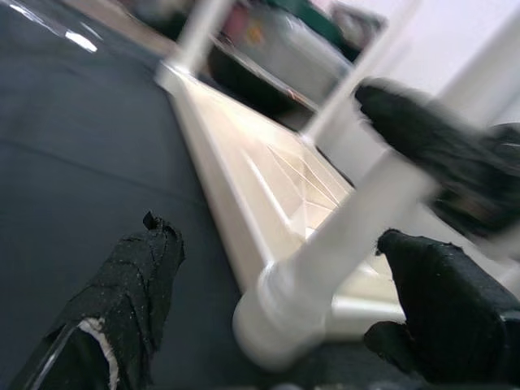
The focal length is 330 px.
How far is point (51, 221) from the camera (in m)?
0.20
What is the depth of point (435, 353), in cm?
7.6
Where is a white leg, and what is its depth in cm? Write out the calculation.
Position in the image: (280, 314)
Edges: (251, 358), (401, 157)
Span in pixels = sqrt((401 - 251)**2 + (358 - 157)**2) = 251 px
True span ~ 14.8 cm
Depth = focal length * true span / span in pixels = 330 * 14.8 / 251 = 19.5 cm
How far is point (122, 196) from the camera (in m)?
0.26
